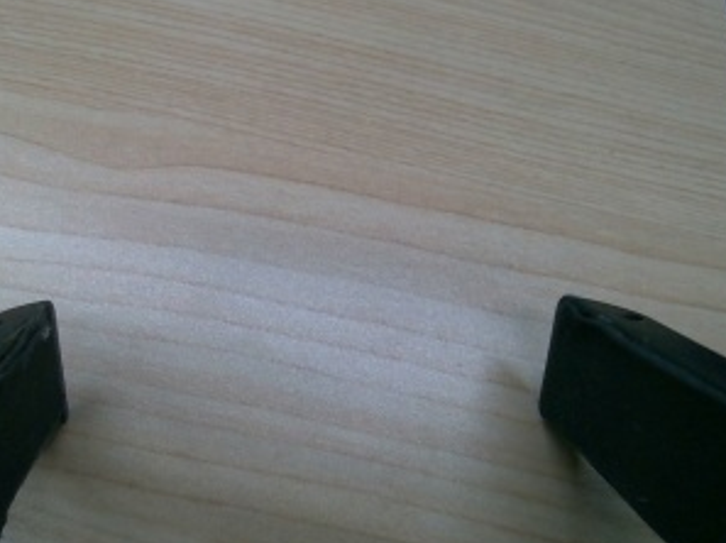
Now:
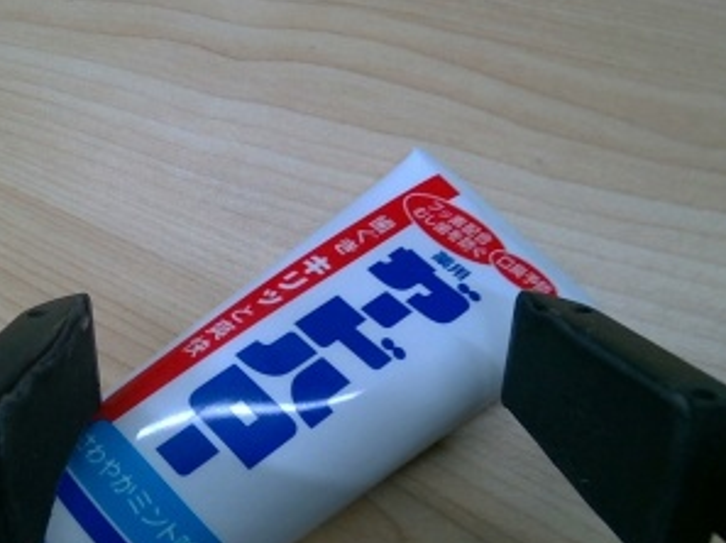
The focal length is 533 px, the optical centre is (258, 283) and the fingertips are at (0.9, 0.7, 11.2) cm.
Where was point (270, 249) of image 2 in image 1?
out of view
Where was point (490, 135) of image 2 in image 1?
out of view
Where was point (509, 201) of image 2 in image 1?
out of view
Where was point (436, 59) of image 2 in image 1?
out of view
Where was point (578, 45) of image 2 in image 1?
[19, 68]
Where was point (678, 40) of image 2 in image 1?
[120, 60]
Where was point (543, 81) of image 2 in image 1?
out of view
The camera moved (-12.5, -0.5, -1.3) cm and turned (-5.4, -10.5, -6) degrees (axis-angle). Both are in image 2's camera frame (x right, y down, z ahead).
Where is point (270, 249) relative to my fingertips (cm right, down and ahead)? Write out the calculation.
Same point in image 1: out of view, so can't triangulate
Estimated depth ≈ 14.3 cm
Right of the camera = (x - centre x) · depth / focal length = (270 - 258) · 14.3 / 533 = 0.3 cm
Down from the camera = (y - centre y) · depth / focal length = (249 - 283) · 14.3 / 533 = -0.9 cm
Offset = (right, down, depth) - fingertips = (0.3, -0.9, 14.3) - (0.9, 0.7, 11.2) = (-0.6, -1.6, 3.1) cm
If I closed now, would that point be between the fingertips? no
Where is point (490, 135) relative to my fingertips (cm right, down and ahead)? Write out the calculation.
Same point in image 1: out of view, so can't triangulate
Estimated depth ≈ 14.8 cm
Right of the camera = (x - centre x) · depth / focal length = (490 - 258) · 14.8 / 533 = 6.4 cm
Down from the camera = (y - centre y) · depth / focal length = (135 - 283) · 14.8 / 533 = -4.1 cm
Offset = (right, down, depth) - fingertips = (6.4, -4.1, 14.8) - (0.9, 0.7, 11.2) = (5.5, -4.8, 3.6) cm
If I closed now, would that point be between the fingertips? no
